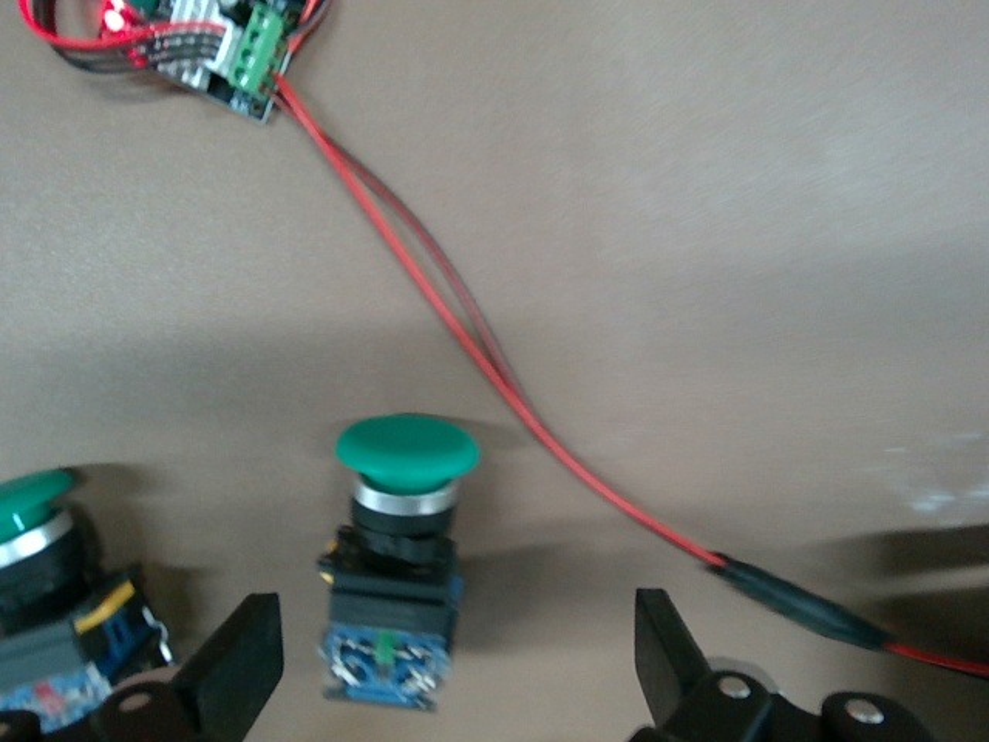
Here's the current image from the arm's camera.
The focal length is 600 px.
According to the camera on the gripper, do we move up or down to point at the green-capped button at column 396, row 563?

Up.

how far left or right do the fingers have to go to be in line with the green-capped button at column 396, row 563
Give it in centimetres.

2 cm to the left.

